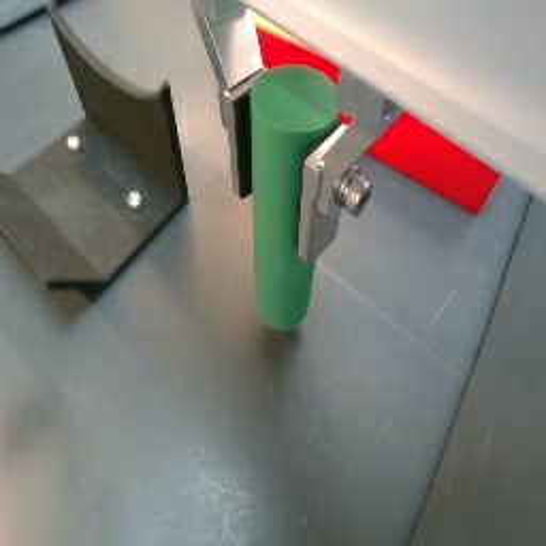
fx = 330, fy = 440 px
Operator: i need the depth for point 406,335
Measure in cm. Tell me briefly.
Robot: Its depth is about 21.1 centimeters.
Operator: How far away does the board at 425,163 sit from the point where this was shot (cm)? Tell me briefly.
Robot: Estimated at 25.8 centimeters.
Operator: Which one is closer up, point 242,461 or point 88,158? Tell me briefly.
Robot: Point 242,461 is nearer the lens.
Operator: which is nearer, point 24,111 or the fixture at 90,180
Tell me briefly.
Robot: Pretty sure it's the fixture at 90,180.
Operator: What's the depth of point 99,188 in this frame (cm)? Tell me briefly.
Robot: Point 99,188 sits about 25.0 centimeters away.
